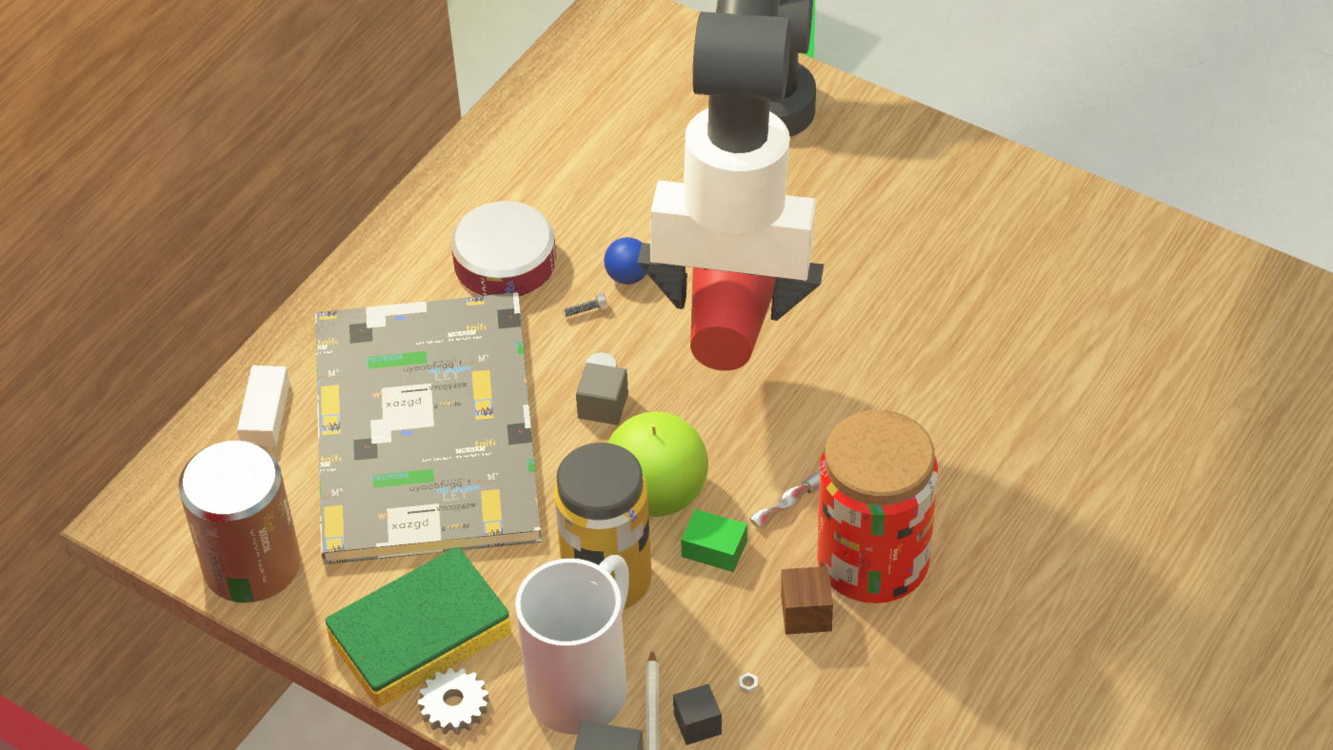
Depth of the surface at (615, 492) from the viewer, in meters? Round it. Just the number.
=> 1.8
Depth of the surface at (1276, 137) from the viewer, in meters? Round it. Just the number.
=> 3.3
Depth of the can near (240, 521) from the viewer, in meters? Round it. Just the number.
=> 1.8
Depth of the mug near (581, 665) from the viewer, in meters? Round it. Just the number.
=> 1.7
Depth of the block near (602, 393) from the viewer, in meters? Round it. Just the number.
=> 2.0
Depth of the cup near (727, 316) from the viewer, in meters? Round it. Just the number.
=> 1.9
